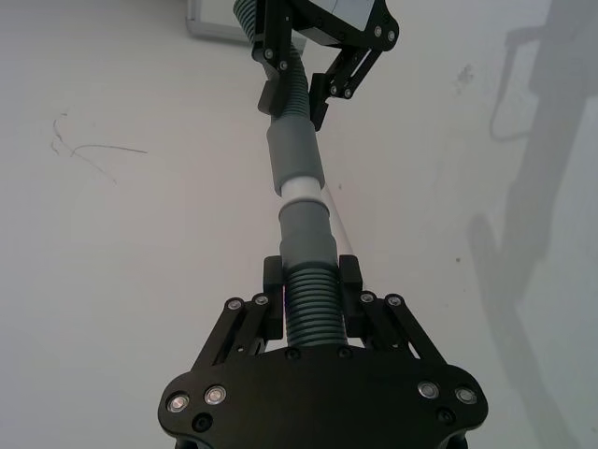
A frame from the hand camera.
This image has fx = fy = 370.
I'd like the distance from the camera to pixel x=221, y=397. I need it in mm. 120 millimeters
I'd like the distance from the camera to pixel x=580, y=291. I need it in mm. 271 millimeters
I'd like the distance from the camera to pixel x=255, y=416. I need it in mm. 114 millimeters
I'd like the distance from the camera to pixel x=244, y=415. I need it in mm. 115 millimeters
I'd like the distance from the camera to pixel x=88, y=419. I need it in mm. 426 millimeters
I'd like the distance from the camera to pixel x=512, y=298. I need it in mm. 323 millimeters
